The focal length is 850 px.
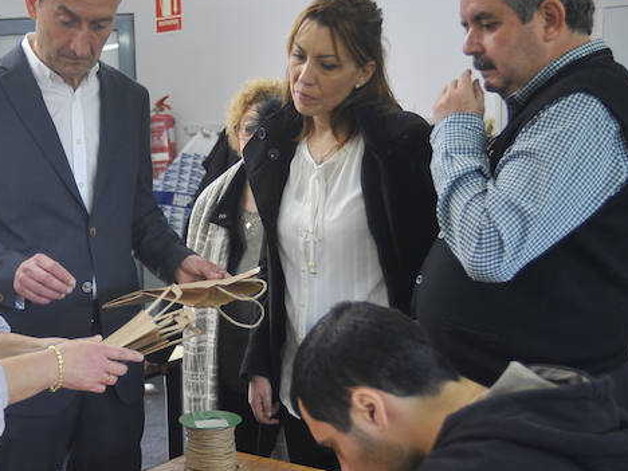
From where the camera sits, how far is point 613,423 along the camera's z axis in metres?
1.06

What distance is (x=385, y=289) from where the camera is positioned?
7.09 ft

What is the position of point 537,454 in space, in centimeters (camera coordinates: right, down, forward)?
(25, 24, 97)

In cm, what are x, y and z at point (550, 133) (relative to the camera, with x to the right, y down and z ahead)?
(43, -19, 163)

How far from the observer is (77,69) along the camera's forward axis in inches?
80.2

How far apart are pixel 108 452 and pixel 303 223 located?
743mm

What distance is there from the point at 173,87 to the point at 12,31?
4.17ft

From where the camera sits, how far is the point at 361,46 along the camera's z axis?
7.11ft

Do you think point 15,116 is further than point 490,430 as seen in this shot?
Yes

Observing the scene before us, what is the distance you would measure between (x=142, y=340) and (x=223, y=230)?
4.12 feet

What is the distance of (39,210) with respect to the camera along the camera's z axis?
76.6 inches

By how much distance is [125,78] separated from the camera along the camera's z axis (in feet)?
7.27

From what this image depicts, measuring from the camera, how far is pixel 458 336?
1721 mm

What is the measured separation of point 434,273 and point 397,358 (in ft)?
2.30

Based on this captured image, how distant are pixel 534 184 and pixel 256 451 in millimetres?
1299

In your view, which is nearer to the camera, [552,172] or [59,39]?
[552,172]

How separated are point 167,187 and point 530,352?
459 cm

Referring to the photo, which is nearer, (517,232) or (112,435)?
(517,232)

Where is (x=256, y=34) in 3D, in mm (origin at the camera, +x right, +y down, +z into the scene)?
(-399, -1385, 5920)

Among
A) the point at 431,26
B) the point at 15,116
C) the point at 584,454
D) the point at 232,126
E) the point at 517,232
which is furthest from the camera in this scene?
the point at 431,26

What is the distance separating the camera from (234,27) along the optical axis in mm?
6006

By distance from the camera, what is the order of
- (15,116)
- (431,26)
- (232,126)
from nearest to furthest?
1. (15,116)
2. (232,126)
3. (431,26)

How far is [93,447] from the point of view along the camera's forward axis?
194cm
